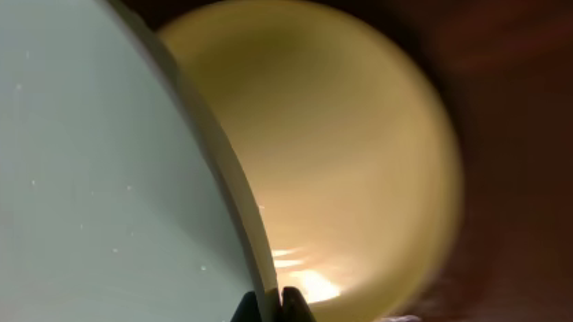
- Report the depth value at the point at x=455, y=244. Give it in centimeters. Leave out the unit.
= 22.8
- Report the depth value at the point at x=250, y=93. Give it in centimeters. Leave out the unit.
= 23.7
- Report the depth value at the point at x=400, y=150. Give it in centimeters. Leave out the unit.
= 22.3
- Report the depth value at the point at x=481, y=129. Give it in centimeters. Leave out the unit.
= 21.5
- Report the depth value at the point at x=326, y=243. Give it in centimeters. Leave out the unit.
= 23.9
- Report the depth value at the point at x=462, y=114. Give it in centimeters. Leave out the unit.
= 21.6
